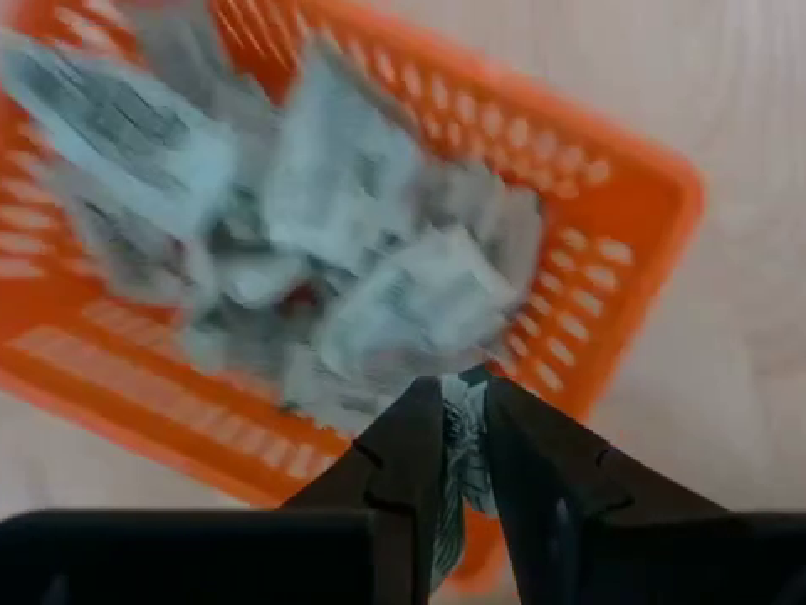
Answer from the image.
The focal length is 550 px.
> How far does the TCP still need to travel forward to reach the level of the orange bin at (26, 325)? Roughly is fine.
4 centimetres along the approach axis.
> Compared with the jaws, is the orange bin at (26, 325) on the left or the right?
I'd say left.
